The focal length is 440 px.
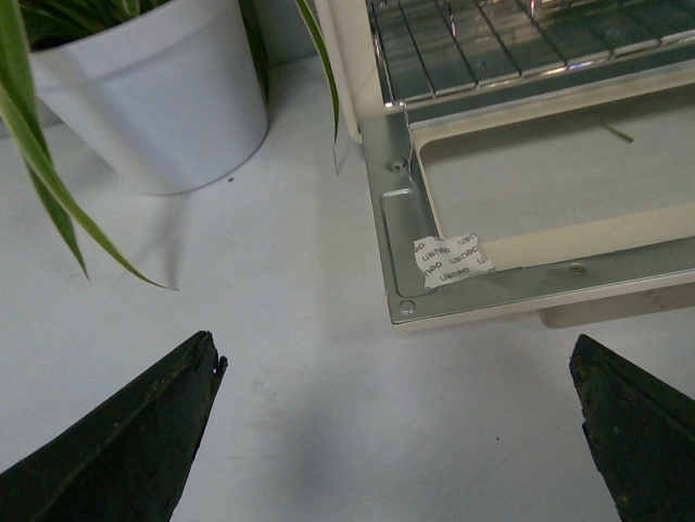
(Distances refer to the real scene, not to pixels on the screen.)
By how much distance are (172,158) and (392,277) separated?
0.716 feet

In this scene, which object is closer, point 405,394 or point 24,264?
point 405,394

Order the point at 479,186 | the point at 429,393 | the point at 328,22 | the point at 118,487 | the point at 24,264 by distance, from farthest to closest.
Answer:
the point at 24,264
the point at 479,186
the point at 328,22
the point at 429,393
the point at 118,487

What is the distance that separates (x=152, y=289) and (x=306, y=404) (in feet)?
0.485

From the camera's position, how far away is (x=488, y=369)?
209 mm

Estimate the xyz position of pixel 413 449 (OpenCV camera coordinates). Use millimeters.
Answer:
(30, 82, 194)

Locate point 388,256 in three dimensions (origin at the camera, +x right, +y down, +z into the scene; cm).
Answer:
(2.0, -0.6, 21.3)

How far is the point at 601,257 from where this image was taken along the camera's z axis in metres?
0.187

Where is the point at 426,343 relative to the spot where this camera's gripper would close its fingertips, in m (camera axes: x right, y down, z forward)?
(0.031, 0.021, 0.123)

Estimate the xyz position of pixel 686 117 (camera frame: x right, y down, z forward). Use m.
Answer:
(0.229, -0.101, 0.290)

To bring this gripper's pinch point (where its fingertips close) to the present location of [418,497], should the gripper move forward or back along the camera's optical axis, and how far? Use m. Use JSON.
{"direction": "forward", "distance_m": 0.079}

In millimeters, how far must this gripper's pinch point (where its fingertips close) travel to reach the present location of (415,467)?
113

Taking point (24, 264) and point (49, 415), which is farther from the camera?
point (24, 264)

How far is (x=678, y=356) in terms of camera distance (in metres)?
0.194

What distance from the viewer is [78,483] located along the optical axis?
0.058m

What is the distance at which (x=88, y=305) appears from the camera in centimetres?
30.0

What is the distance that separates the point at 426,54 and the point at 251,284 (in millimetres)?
196

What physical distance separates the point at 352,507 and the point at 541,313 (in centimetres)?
13.1

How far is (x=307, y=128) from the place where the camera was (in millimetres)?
387

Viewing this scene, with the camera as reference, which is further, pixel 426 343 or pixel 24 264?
pixel 24 264

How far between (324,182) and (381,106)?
75 millimetres

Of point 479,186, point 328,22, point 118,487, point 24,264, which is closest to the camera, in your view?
point 118,487

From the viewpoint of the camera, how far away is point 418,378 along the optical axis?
0.701ft

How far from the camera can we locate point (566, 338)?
210 millimetres

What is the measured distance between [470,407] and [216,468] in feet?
0.406

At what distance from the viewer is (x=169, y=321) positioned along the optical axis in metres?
0.274

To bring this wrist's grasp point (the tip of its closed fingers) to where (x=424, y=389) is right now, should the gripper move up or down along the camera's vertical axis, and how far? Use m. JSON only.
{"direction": "down", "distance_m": 0.041}
